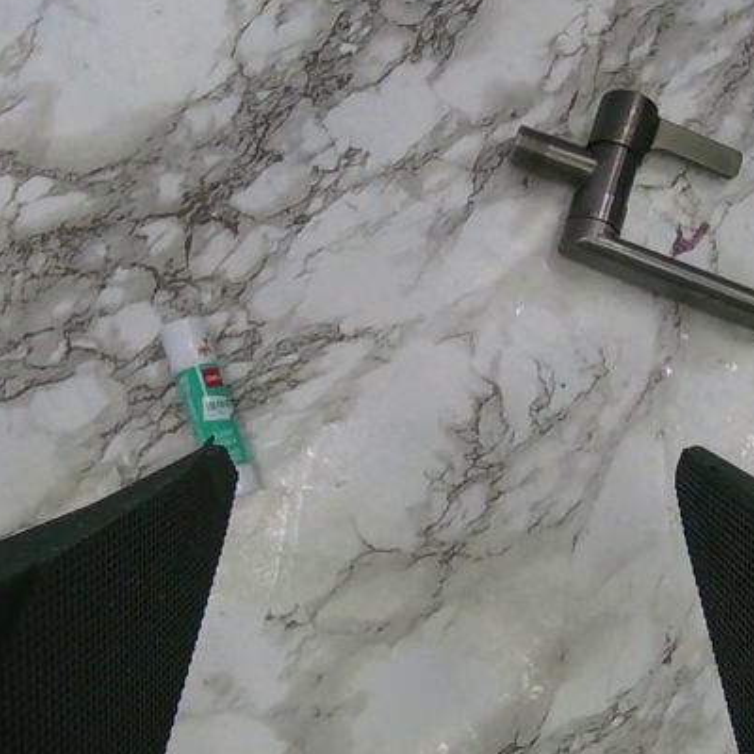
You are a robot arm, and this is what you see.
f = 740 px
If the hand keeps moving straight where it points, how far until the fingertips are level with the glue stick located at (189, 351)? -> 13.2 centimetres
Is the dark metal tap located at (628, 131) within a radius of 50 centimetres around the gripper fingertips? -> yes
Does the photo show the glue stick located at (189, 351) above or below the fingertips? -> above
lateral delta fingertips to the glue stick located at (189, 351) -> left 12.3 centimetres
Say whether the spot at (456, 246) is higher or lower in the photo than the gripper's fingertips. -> higher
